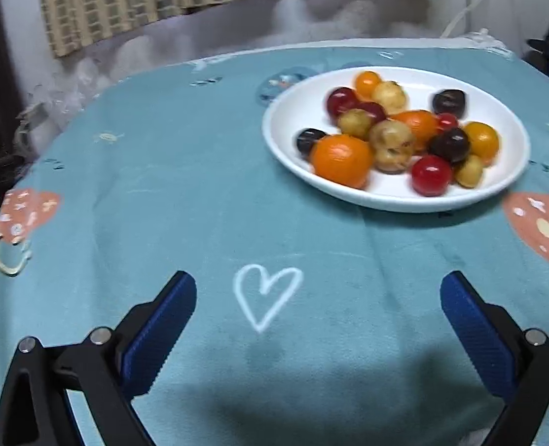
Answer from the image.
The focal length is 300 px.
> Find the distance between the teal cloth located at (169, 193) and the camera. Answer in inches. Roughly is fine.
11 inches.
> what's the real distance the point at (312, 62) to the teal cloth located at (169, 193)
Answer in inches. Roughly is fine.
13 inches.
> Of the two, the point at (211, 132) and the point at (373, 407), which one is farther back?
The point at (211, 132).
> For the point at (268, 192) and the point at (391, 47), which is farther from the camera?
The point at (391, 47).
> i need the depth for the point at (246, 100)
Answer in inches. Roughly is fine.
15 inches.
